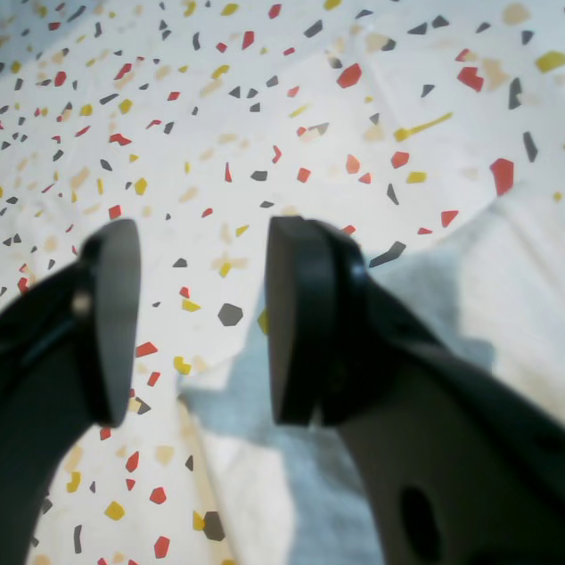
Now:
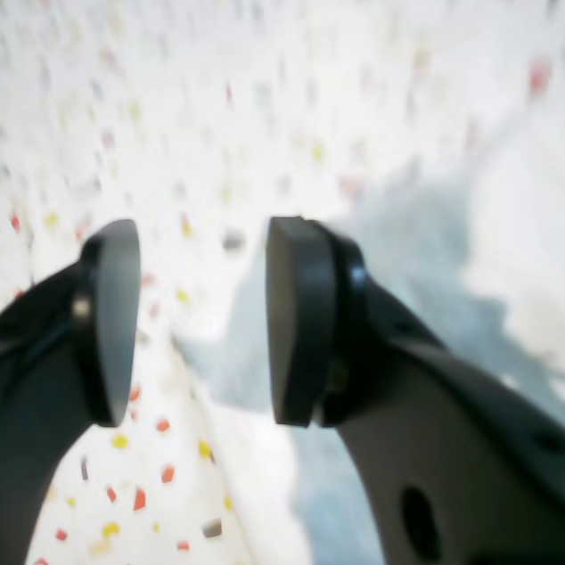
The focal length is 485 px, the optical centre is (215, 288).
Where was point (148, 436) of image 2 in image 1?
[144, 503]
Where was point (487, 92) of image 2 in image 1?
[463, 186]
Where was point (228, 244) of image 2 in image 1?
[227, 316]
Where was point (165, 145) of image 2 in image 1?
[169, 221]
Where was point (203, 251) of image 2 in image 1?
[203, 322]
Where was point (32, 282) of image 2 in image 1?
hidden
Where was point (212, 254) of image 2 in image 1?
[212, 325]
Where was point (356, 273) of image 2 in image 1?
on the gripper
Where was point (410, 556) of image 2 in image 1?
on the gripper
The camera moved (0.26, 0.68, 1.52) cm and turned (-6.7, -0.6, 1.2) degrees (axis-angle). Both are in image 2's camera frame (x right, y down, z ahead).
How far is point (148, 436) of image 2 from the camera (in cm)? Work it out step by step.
In image 1: (144, 503)
Lens distortion: small
With the camera's turn undone = (144, 503) rotated by (6.7, 0.6, -1.2) degrees = (156, 439)
Parallax in x = 156 − 148 = 8 px, too small to triangulate
Depth by eye ≈ 26.5 cm
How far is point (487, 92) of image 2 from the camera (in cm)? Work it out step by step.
In image 1: (463, 186)
Lens distortion: small
With the camera's turn undone = (463, 186) rotated by (6.7, 0.6, -1.2) degrees = (475, 119)
Parallax in y = 119 − 92 = 27 px
Pixels from centre = 119 − 288 = -169 px
Depth = (focal length × move down − pixels from centre × move ahead) ÷ parallax = (485 × 0.68 − (-169) × 1.52) ÷ 27 = (329.8 − (-256.88)) ÷ 27 = 586.68 ÷ 27 = 21.7 cm
